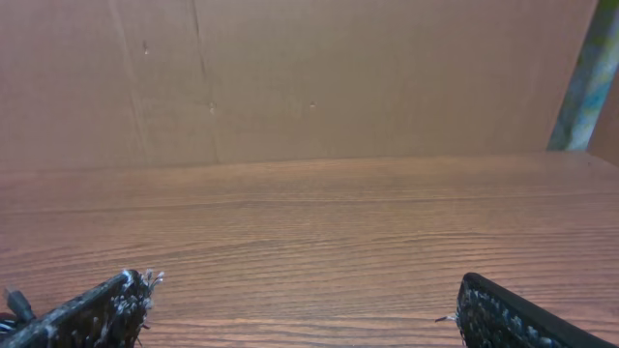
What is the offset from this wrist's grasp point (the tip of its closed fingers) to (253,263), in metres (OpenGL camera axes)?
(-0.062, -0.073, -0.276)

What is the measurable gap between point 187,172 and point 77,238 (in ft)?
0.711

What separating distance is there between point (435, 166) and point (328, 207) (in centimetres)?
24.1

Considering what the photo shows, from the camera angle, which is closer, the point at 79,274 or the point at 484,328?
the point at 484,328

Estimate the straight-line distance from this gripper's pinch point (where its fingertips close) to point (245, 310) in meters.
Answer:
0.247

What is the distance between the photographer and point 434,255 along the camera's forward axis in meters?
0.369

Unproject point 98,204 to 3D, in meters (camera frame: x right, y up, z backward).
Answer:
(-0.345, -0.053, -0.514)

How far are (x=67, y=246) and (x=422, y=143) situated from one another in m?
0.611

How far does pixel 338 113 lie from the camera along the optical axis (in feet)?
1.975

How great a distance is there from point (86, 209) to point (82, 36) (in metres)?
0.305

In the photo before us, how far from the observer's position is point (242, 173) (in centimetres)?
59.2

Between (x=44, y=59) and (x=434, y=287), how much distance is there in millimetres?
728

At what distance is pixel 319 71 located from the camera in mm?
570

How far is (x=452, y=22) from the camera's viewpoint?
0.535 m

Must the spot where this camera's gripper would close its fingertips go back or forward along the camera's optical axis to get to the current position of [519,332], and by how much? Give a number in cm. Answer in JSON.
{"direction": "back", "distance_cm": 2.7}

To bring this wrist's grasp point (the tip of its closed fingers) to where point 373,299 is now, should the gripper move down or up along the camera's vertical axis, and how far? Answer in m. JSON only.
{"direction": "down", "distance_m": 0.094}

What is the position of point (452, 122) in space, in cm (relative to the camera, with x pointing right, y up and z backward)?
(28.3, 9.8, -60.9)

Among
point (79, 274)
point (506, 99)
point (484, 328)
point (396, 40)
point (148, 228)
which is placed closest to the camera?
point (484, 328)

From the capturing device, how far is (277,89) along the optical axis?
58.4cm

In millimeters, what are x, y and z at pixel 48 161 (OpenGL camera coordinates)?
(-533, 21, -641)

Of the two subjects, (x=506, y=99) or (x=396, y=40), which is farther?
(x=506, y=99)

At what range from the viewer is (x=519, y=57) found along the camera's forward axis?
558 mm

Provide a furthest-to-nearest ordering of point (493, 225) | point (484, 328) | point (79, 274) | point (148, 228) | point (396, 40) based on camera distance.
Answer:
point (396, 40) → point (148, 228) → point (493, 225) → point (79, 274) → point (484, 328)

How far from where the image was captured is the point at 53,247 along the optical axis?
413 mm

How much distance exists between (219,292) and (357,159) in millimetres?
381

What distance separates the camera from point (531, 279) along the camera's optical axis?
0.329 m

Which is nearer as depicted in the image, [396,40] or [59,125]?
[396,40]
